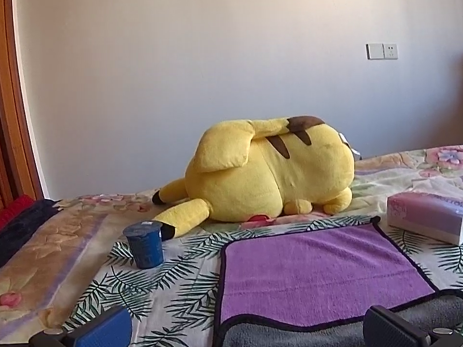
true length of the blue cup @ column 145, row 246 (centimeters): 7.9
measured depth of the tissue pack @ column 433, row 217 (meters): 0.538
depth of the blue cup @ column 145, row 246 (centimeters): 55.7
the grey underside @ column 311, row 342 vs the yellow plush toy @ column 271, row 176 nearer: grey underside
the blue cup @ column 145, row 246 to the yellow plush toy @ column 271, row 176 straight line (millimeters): 320
